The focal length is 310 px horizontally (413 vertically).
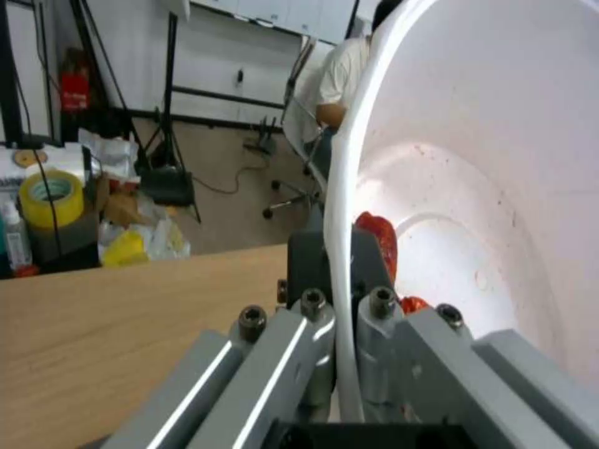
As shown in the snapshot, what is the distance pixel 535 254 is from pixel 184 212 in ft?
6.998

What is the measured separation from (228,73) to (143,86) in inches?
28.14

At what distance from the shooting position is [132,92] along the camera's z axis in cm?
243.3

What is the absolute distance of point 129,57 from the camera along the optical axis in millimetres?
2310

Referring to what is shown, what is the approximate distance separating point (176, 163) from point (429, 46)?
2231 millimetres

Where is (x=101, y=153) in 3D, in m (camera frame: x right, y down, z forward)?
(-1.076, -0.292, 1.630)

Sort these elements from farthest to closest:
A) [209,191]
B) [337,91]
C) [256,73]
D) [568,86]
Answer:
[256,73]
[209,191]
[337,91]
[568,86]

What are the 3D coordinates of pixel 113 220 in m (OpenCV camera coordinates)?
(-0.997, -0.019, 1.609)

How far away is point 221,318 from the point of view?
592mm

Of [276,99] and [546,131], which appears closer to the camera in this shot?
[546,131]

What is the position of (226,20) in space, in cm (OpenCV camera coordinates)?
(-60.0, -127.3, 249.1)

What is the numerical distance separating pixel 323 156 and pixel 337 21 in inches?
59.59

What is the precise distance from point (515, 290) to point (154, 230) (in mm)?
1662

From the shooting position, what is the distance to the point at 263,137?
125.76 inches

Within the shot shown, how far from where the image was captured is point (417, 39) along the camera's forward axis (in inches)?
6.41

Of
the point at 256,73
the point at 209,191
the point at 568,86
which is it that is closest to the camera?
the point at 568,86

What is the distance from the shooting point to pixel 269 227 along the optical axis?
7.667ft

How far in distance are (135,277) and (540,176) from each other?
2.044ft

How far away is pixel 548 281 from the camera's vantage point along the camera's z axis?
8.30 inches

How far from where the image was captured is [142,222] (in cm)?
163.7

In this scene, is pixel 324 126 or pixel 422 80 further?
pixel 324 126

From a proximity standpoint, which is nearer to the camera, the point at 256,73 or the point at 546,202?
the point at 546,202

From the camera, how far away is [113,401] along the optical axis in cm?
43.5
